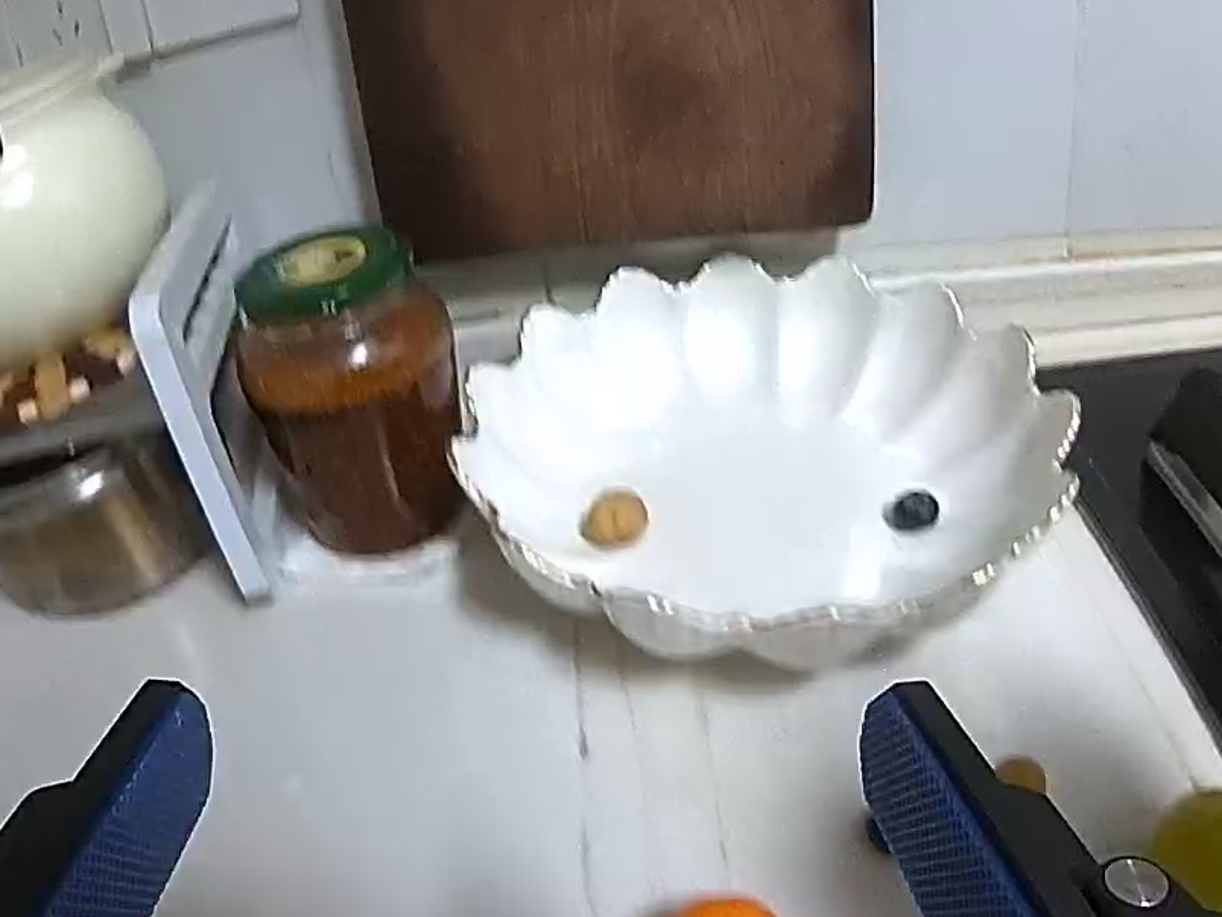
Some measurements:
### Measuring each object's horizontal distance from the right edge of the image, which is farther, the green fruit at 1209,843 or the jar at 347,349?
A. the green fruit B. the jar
B

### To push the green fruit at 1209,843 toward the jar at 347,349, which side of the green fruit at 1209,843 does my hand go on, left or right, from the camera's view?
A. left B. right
B

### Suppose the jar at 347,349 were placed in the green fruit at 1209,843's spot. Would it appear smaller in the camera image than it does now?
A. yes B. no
B

